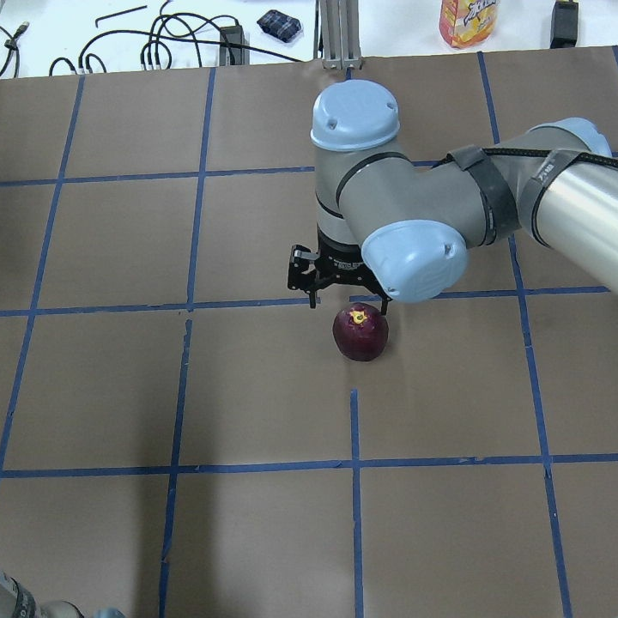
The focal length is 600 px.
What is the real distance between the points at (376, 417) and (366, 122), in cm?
43.4
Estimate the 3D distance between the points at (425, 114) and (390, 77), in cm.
9.8
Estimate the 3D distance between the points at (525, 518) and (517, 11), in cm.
99.2
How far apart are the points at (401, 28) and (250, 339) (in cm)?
75.2
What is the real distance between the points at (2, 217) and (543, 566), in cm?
96.0
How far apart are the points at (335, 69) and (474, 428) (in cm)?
66.3
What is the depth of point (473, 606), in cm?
70.8
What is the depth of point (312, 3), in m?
1.276
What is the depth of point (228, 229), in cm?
94.7
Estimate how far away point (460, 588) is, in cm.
71.7
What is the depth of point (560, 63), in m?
1.046
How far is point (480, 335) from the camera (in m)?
0.854
